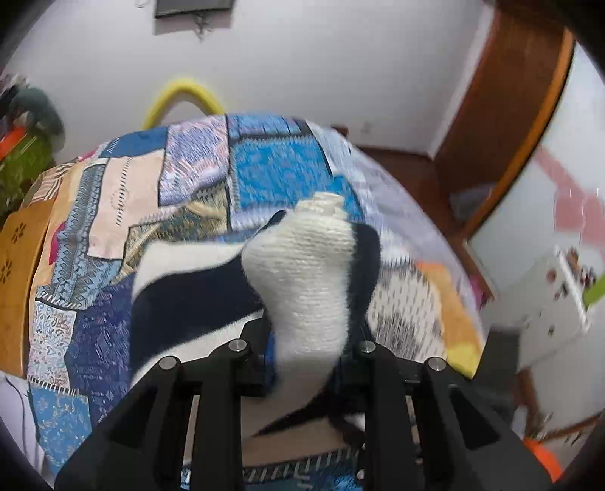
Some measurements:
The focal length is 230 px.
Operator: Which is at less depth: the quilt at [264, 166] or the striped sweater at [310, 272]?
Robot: The striped sweater
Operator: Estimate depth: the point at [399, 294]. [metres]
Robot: Approximately 0.358m
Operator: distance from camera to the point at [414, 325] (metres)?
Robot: Approximately 0.342m
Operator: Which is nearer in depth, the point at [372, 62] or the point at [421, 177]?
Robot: The point at [372, 62]
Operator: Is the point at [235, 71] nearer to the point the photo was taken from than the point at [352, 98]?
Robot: Yes
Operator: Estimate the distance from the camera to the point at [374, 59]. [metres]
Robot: Approximately 1.125m
